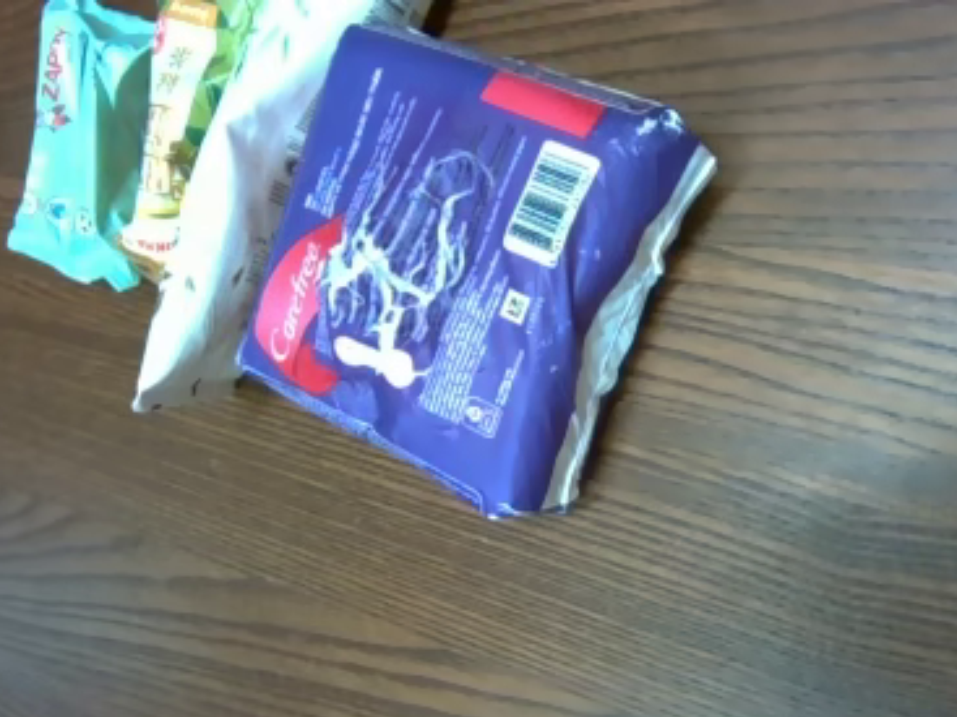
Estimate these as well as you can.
Operator: Is the width of the purple pack greater than 3 inches?
Robot: Yes
Operator: The white barcode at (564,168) is the destination. Which way should the teal packet be pushed: left or right?
Robot: right
Operator: Would a person carrying the teal packet over to the purple pack have to move it toward the right or the left side of the photo?
Robot: right
Operator: From where the camera sits, is the teal packet farther or closer than the white barcode?
Robot: farther
Operator: The purple pack is the goal: which vertical direction on screen gets the teal packet there?
Robot: down
Operator: To get the teal packet onto the white barcode, is the required image direction down or up?
Robot: down
